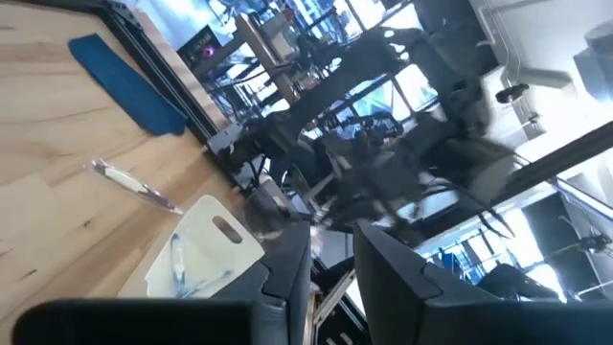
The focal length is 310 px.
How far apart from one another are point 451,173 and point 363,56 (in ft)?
1.017

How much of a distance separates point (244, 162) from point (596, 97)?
3.064 m

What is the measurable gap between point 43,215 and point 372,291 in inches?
14.41

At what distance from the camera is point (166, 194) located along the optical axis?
47.8cm

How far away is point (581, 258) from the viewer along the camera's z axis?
392.4cm

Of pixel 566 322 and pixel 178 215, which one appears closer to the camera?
pixel 566 322

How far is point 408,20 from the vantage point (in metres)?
3.751

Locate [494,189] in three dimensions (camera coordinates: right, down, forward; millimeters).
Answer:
(204, 15, 338)

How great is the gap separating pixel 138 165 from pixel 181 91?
25.4 centimetres

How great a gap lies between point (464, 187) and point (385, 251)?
0.301 meters

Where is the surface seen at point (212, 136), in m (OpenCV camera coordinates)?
(-0.206, -0.083, 0.664)

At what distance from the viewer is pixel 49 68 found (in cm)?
41.3

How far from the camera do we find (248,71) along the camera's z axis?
2.728 m

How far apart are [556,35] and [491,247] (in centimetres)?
267.1

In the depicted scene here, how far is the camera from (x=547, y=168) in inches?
23.19

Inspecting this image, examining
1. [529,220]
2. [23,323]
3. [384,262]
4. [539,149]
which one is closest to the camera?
[23,323]

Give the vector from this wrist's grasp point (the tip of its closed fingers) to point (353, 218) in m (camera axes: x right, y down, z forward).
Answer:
(0.047, 0.034, 0.280)

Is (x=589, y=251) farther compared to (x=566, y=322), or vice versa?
(x=589, y=251)

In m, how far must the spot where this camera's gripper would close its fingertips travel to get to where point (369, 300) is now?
0.029

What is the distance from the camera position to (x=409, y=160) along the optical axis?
380mm

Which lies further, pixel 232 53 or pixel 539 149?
pixel 539 149

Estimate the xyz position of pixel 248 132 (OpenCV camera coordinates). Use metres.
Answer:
(-0.123, -0.088, 0.639)

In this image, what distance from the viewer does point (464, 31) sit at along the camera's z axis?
145.98 inches

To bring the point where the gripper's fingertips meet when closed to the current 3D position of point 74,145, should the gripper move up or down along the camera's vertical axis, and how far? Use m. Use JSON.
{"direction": "up", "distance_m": 0.057}

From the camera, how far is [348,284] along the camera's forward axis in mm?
716

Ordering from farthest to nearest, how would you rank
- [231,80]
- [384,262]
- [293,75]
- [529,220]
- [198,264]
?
[529,220] → [231,80] → [293,75] → [198,264] → [384,262]

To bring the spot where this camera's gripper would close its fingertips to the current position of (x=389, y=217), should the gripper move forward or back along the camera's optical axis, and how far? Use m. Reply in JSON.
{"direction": "forward", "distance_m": 0.274}
